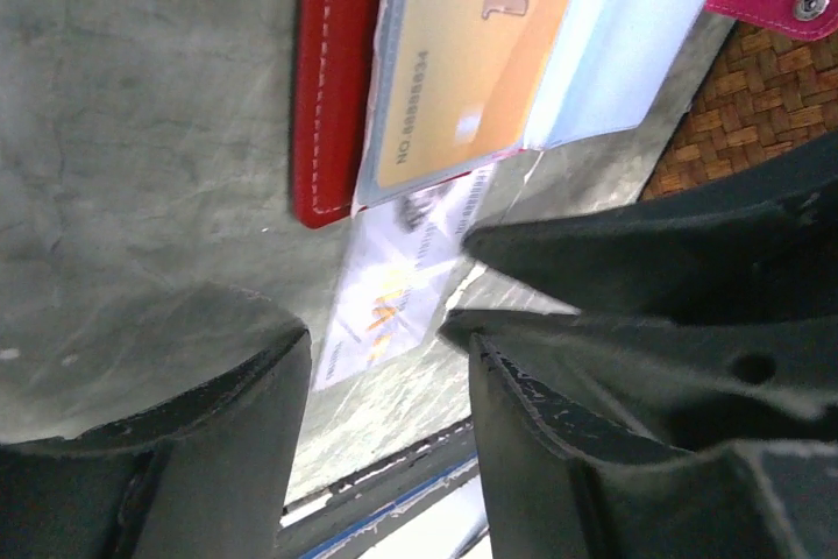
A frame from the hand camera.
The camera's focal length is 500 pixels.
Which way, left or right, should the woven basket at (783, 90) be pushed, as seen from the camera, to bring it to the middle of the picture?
Left

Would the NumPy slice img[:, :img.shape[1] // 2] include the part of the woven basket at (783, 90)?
No

